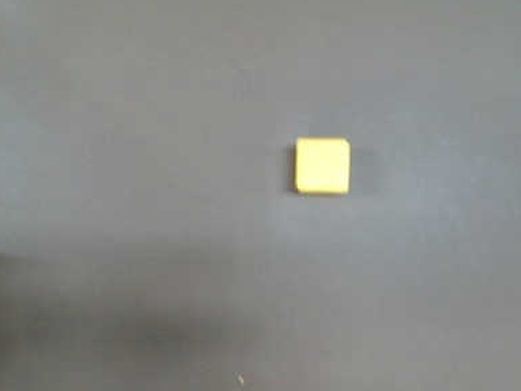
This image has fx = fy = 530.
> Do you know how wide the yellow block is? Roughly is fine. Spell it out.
five centimetres
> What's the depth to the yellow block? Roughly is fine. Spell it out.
fifty-one centimetres
